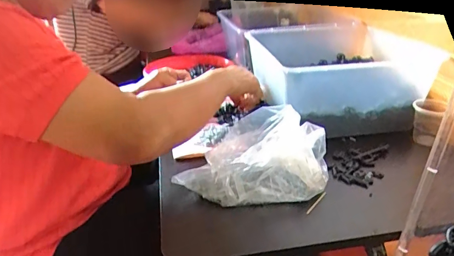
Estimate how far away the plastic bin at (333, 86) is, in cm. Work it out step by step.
Edge pixels: (262, 86), (415, 71)
Real size ≈ 32.2 cm
Size in pixels = √((415 - 262)² + (86 - 71)²) = 154 px
Focal length ≈ 390 px
Depth = focal length × real size / size in pixels = 390 × 32.2 / 154 = 81.5 cm
